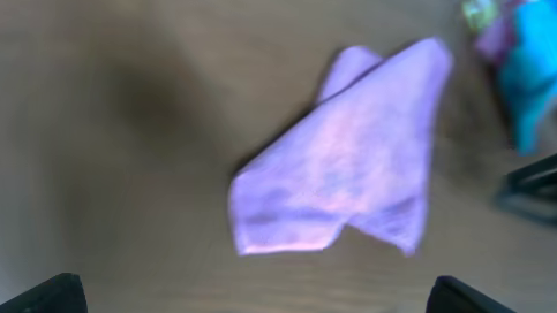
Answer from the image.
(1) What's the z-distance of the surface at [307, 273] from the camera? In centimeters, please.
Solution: About 32.2 centimeters
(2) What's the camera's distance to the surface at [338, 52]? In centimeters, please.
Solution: About 41.8 centimeters
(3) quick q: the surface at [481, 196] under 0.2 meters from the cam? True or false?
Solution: False
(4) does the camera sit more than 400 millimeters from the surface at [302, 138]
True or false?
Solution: False
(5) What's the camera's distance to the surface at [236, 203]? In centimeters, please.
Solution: About 30.0 centimeters
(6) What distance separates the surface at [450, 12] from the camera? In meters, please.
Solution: About 0.585 meters
